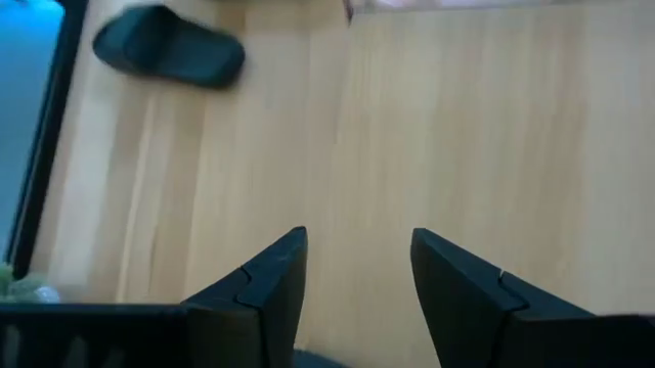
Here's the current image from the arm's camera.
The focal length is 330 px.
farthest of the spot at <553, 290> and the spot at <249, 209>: The spot at <249, 209>.
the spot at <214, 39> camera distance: 432 millimetres.
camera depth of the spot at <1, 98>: 532 millimetres.
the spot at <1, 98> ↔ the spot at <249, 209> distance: 492 millimetres.
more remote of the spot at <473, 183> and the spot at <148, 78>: The spot at <148, 78>.
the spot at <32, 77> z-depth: 528 millimetres.
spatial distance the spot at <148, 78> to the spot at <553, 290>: 551 millimetres.
